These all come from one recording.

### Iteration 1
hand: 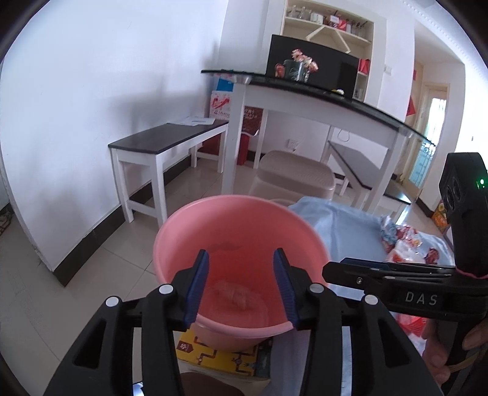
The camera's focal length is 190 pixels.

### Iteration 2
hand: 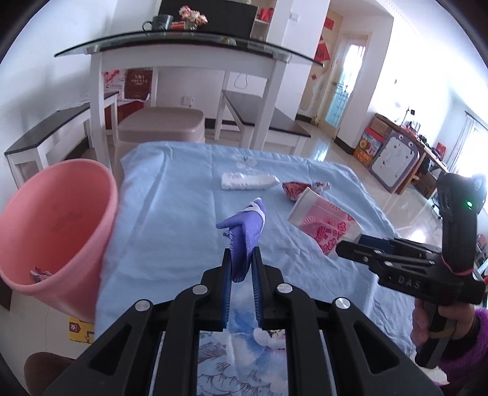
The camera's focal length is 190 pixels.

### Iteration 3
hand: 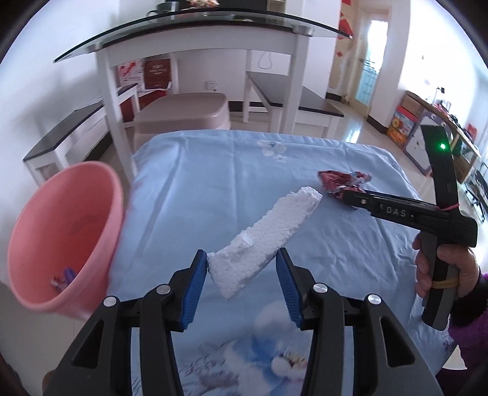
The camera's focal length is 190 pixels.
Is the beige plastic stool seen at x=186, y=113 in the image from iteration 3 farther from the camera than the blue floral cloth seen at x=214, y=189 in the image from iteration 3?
Yes

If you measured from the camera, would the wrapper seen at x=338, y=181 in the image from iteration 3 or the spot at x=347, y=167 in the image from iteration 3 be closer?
The wrapper seen at x=338, y=181 in the image from iteration 3

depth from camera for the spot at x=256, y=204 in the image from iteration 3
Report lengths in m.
Roughly 0.226 meters

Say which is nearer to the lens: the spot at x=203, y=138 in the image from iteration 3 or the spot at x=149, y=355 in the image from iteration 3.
The spot at x=149, y=355 in the image from iteration 3

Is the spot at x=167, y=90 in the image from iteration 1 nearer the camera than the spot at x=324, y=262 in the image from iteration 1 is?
No

